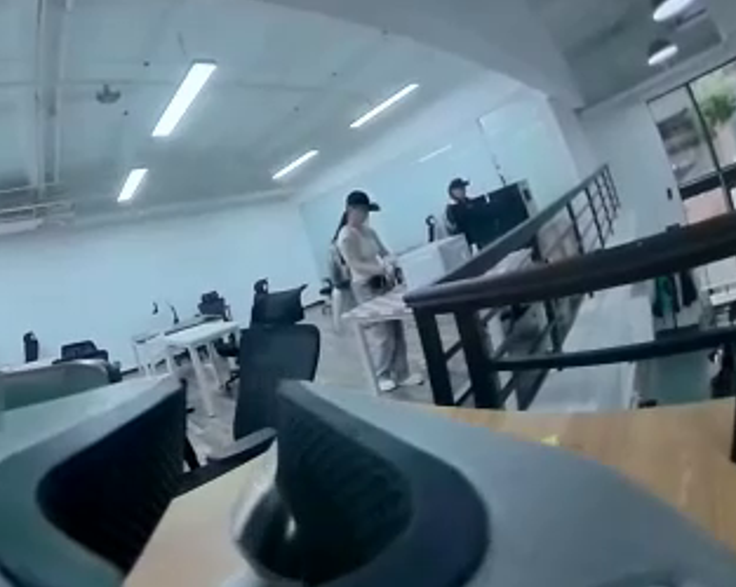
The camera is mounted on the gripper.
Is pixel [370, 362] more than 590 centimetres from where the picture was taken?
No
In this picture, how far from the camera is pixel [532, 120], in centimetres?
461.4 centimetres
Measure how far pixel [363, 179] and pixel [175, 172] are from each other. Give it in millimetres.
3236 millimetres
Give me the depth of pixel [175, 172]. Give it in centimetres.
486.2 centimetres
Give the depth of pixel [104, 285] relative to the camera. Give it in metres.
4.249 metres
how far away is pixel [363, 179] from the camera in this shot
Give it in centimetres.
604.3 centimetres
